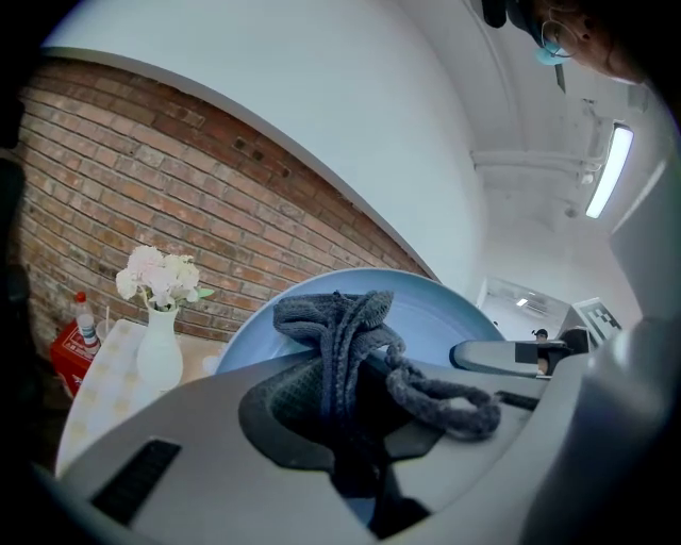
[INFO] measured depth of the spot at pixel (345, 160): 516 millimetres.
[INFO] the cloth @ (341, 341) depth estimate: 90 millimetres.
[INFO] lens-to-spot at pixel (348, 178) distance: 547 millimetres.
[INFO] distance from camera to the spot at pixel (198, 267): 455 millimetres.
